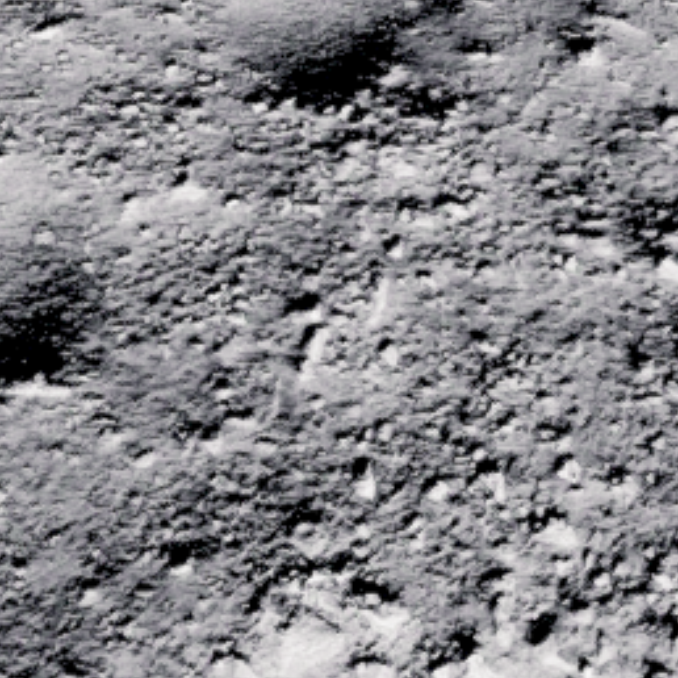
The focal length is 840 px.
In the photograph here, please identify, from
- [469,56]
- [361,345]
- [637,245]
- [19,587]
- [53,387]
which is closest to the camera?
[19,587]

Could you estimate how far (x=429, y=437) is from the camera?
1944 mm

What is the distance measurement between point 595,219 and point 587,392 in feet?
1.87

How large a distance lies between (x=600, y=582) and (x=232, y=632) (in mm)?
740

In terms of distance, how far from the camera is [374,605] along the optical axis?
172 centimetres

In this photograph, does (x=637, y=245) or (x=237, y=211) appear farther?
(x=637, y=245)

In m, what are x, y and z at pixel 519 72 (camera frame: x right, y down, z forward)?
(0.57, -0.87, 2.74)

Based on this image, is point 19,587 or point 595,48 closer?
point 19,587

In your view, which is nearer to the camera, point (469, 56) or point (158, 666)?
point (158, 666)

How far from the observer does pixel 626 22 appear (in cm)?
304

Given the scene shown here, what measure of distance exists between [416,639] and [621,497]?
0.57 meters

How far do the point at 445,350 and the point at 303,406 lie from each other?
0.39 m

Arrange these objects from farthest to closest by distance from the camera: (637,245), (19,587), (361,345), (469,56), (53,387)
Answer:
(469,56), (637,245), (361,345), (53,387), (19,587)

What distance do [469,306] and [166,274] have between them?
2.44ft

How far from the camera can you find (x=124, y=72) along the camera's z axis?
231 cm

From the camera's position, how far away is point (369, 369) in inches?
78.6

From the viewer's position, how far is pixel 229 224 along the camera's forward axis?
2.12m

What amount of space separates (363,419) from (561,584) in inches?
18.8

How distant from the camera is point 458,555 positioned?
71.6 inches

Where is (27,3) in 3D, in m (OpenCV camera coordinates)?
(-0.96, -1.03, 2.35)

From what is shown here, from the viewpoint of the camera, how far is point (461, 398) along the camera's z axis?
2.02 meters

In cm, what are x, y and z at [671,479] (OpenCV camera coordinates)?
(69, 27, 204)

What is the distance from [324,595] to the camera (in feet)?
5.59
